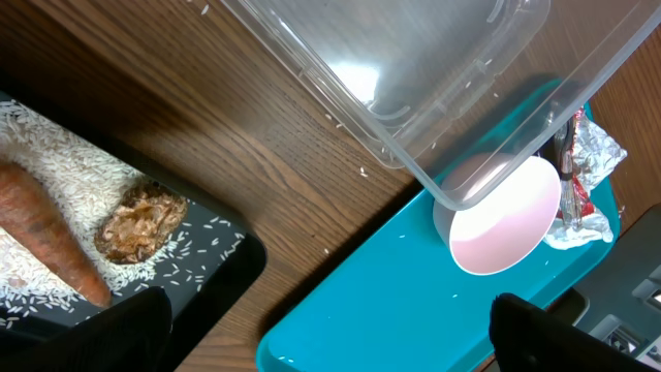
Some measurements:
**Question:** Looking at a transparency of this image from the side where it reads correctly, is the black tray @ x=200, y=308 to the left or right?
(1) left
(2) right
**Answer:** (1)

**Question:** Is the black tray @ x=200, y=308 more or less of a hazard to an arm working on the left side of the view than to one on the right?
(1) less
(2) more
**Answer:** (2)

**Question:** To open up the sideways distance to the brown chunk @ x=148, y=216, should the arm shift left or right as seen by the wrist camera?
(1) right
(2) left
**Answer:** (1)

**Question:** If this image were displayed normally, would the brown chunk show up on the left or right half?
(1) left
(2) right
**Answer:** (1)

